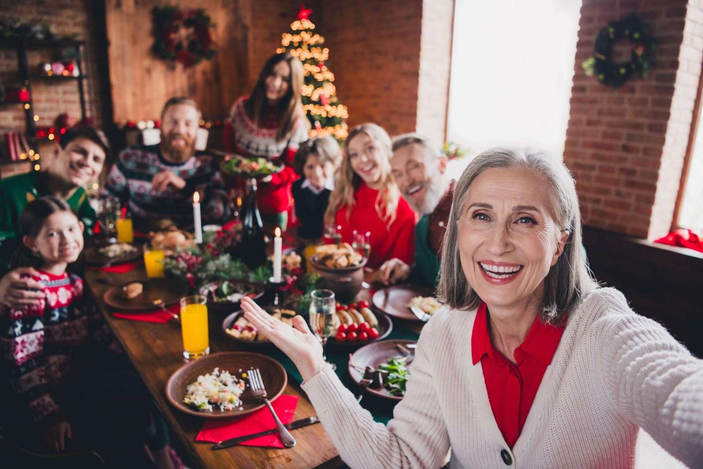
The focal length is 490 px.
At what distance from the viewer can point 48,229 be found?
186cm

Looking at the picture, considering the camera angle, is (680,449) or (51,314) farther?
(51,314)

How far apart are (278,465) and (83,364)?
1285 millimetres

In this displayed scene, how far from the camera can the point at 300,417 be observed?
1.23m

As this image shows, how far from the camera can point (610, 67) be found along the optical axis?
3.49m

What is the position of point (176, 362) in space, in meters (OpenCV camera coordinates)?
(-0.53, 0.39, 1.49)

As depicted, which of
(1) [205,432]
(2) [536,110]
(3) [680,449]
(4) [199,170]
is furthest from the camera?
(2) [536,110]

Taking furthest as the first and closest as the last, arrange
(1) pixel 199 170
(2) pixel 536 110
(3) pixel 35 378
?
(2) pixel 536 110
(1) pixel 199 170
(3) pixel 35 378

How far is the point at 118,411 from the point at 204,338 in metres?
0.65

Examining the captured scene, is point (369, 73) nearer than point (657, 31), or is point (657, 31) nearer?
point (657, 31)

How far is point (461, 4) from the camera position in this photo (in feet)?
18.7

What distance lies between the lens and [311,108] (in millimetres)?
5684

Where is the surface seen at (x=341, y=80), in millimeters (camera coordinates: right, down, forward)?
(-138, -2111, 6684)

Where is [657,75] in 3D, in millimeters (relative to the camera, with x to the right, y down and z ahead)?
(2087, -1082, 3322)

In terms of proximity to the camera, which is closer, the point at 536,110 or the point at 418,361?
the point at 418,361

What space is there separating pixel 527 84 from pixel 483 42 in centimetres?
86

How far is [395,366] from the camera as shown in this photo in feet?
4.58

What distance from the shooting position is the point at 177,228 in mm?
2693

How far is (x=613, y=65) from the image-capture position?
347cm

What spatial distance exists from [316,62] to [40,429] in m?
5.05

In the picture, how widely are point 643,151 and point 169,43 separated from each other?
5.18m

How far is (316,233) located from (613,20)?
2.64m

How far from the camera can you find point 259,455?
42.9 inches
